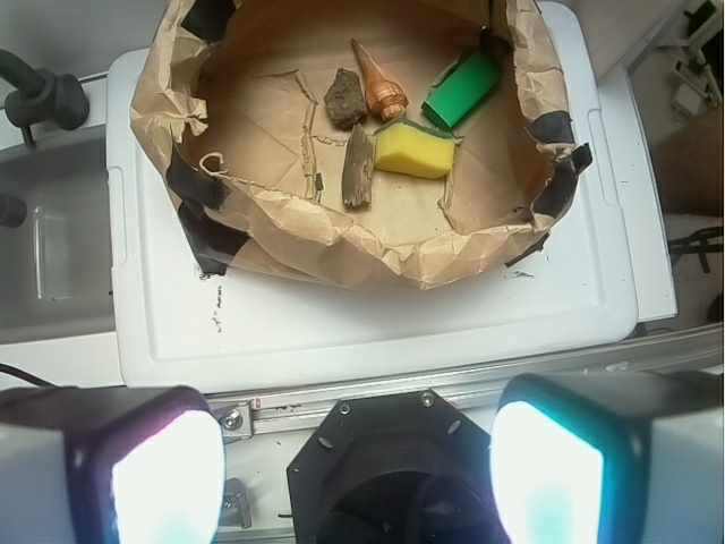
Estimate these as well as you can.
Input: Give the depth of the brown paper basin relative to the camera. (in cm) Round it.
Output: 20
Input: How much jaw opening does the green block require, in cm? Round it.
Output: 3
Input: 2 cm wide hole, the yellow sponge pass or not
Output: no
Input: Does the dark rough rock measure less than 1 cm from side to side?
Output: no
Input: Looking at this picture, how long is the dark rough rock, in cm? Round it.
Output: 4
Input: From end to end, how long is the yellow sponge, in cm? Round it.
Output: 6
